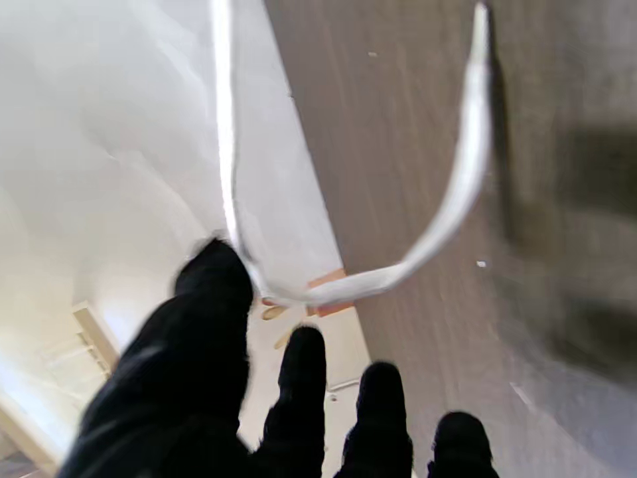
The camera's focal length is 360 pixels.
how far away is the spot at x=46, y=163 from the camera in this shot
Measure in metres. 0.349m
Between the spot at x=143, y=196 and the spot at x=95, y=167, how far is it? Measure in metres. 0.056m
For this image, determine the depth of the spot at x=284, y=129. Measure in metres. 0.408m
How much distance separates the camera from the spot at x=202, y=28? Measure in metres. 0.362m
I want to know how far the spot at x=95, y=167 is from the camera. Measure in metres. 0.364m
